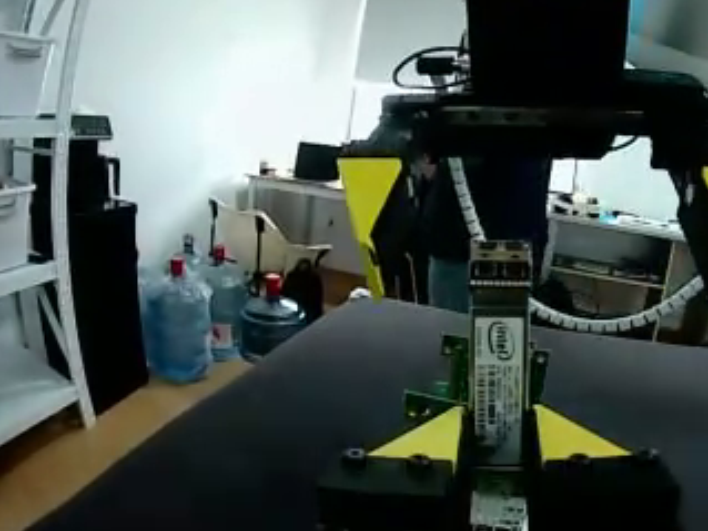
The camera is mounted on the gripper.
Find out if the point at [216, 158] is farther than 4000 mm from the camera
Write 1 for yes and 0 for no. -> 0
Which is the more faraway one, the optical module located at [498, 325] or the point at [274, 163]? -> The point at [274, 163]
Distance from camera: which is greater, the point at [629, 476] or the point at [513, 445]? -> The point at [513, 445]
For this image, determine the depth of the point at [640, 441]. Measure in millimeters. -> 376 mm
Depth comparison between the point at [172, 356] and the point at [371, 445]: which is farther? -> The point at [172, 356]
